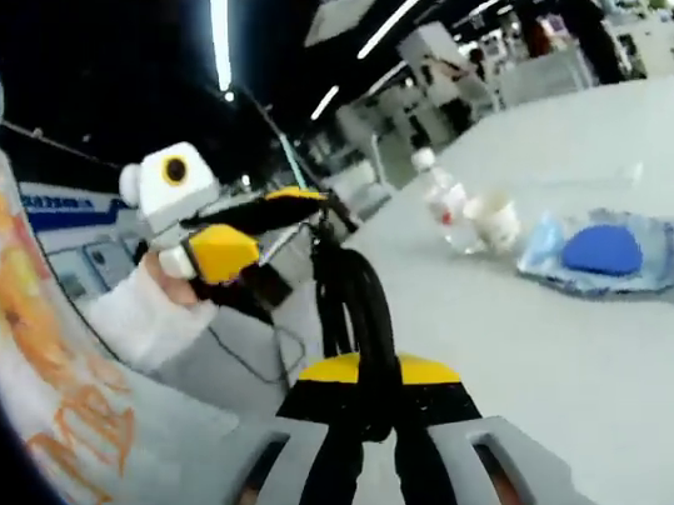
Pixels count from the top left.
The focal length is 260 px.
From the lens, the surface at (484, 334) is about 25cm away.
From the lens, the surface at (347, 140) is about 473cm away.
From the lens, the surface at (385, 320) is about 10cm away.
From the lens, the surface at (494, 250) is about 34cm away.
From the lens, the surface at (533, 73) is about 66cm away.
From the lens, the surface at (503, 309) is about 26cm away.
